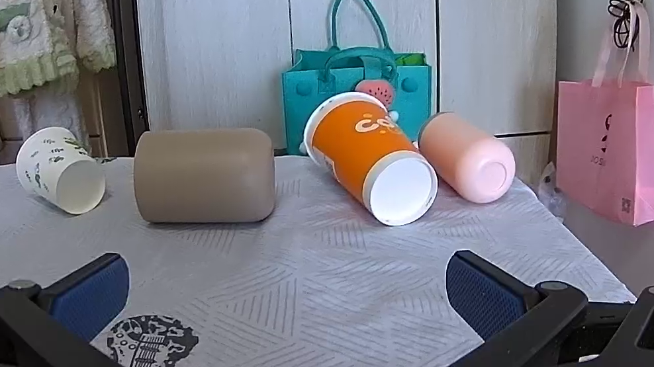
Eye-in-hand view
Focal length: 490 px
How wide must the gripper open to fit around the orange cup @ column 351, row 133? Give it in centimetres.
6.6
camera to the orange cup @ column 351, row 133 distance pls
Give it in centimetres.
41.2
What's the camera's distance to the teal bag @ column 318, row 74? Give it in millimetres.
926
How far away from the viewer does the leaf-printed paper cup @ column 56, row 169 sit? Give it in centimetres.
39.3
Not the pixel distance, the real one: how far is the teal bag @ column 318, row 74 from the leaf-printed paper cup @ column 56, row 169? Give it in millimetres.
613
